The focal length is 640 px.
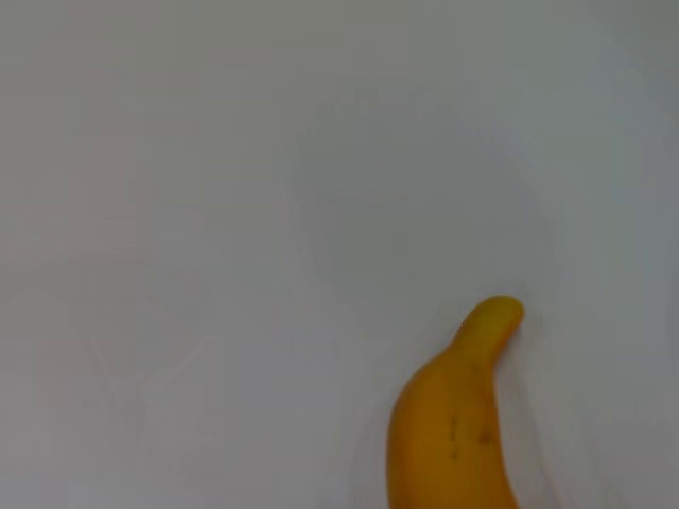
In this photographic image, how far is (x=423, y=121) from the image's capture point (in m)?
0.268

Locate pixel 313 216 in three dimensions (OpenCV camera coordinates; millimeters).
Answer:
(-8, -16, 256)

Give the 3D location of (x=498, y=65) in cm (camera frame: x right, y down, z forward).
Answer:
(7.0, -8.1, 27.5)

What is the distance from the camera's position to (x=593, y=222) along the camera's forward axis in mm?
232

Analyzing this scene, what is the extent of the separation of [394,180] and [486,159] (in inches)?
1.44

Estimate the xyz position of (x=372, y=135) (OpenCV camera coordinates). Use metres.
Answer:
(0.017, -0.051, 0.270)

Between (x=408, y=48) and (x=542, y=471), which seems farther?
(x=408, y=48)

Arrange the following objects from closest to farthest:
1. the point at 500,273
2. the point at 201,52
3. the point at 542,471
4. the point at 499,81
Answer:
1. the point at 542,471
2. the point at 500,273
3. the point at 499,81
4. the point at 201,52

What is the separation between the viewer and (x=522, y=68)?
0.271 metres

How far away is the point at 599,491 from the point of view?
190mm

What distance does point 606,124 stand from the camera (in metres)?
0.250

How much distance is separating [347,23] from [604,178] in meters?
0.138

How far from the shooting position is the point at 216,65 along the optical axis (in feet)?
1.006

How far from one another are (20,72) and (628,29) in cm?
28.6

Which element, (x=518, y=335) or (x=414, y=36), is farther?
(x=414, y=36)

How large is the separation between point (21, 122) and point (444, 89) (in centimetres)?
20.0

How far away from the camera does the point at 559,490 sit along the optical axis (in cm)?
19.2

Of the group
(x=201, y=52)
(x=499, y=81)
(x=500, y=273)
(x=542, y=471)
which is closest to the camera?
(x=542, y=471)

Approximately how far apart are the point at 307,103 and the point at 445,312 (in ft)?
0.384

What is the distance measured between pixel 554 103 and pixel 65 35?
24.5 cm

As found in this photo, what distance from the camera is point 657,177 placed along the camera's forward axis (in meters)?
0.236

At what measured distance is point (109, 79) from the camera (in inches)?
12.43

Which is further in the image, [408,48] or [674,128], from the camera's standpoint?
[408,48]
